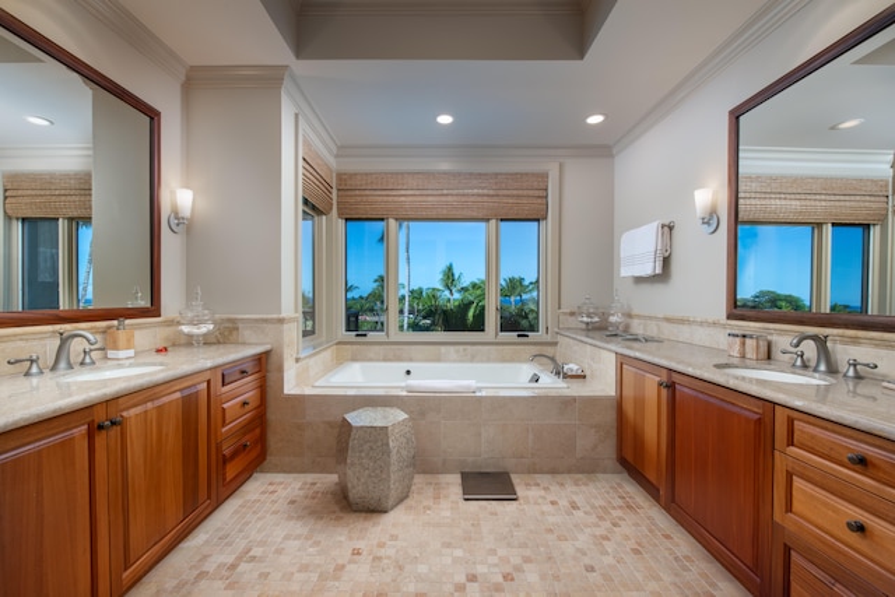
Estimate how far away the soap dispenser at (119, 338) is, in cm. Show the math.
Opposite edges: (120, 317), (120, 359)
Physical span ≈ 20.4 cm
Apparent span = 359 − 317 = 42 px
Focal length ≈ 360 px
Depth = focal length × physical span ÷ apparent span = 360 × 20.4 ÷ 42 = 174.9 cm
